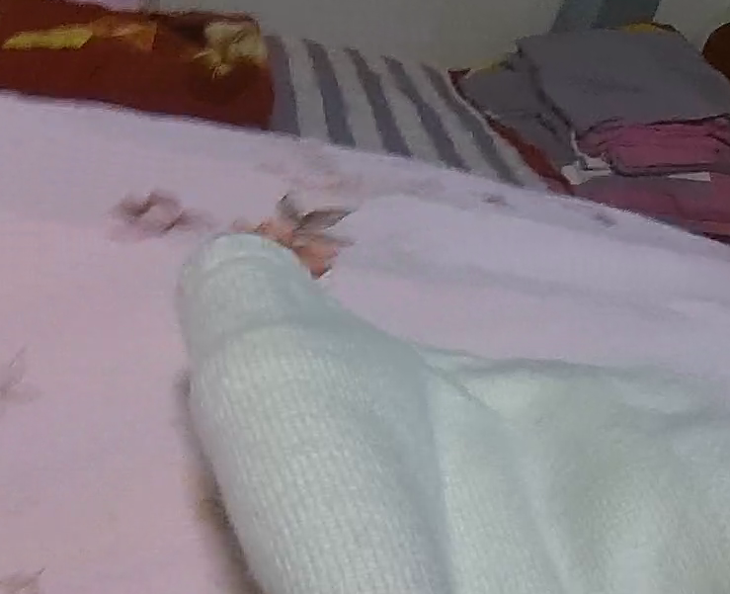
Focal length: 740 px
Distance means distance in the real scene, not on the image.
The distance separating pixel <665, 74> and pixel <25, 471> is roughly 162 cm.
The 3D distance between pixel <281, 265> and pixel <569, 122> comes to 138 cm.
The camera depth at pixel <25, 471> is 22 cm.
The distance from the camera to pixel <229, 79> comes out to 110 cm.
Measured in 3D, the distance from pixel <229, 79> to pixel <689, 590> is 106 cm.
